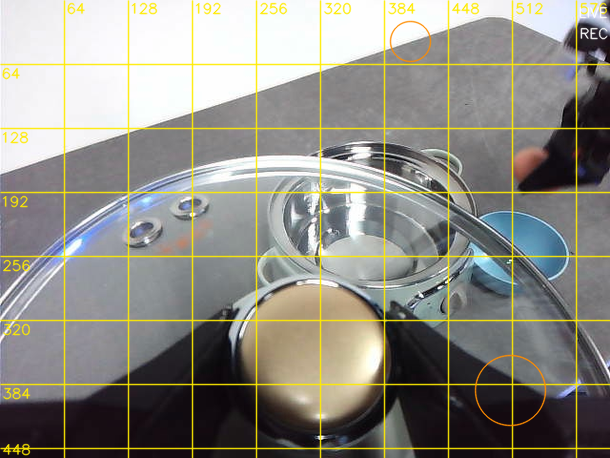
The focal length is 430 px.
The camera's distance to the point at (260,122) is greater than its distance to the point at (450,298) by 42 centimeters.
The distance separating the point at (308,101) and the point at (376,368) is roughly 86 centimeters.
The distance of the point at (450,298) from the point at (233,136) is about 55 centimeters.
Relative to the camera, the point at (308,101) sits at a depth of 91 centimeters.
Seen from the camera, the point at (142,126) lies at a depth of 87 centimeters.
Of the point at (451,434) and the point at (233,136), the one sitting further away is the point at (233,136).
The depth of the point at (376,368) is 10 centimeters.
